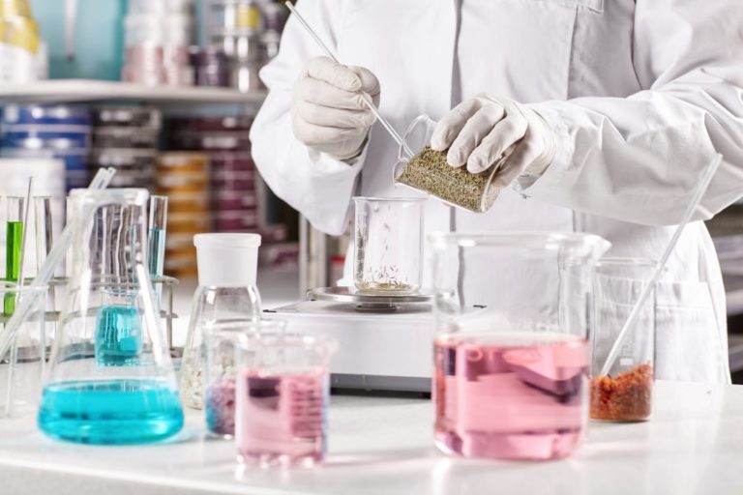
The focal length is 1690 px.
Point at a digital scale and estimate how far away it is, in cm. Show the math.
Pixel: (369, 335)
Edges: (266, 310), (432, 361)
Size in the image = √((432 − 266)² + (361 − 310)²) = 174 px
Real size ≈ 14.7 cm
Depth = focal length × real size / size in the image = 1690 × 14.7 / 174 = 142.8 cm
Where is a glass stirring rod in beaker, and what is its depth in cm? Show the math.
Pixel: (662, 264)
Edges: (602, 374), (720, 156)
Size in the image = √((720 − 602)² + (374 − 156)²) = 248 px
Real size ≈ 19.1 cm
Depth = focal length × real size / size in the image = 1690 × 19.1 / 248 = 130.2 cm
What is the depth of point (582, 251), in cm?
123.3
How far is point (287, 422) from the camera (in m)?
1.158
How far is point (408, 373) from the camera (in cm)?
142.5
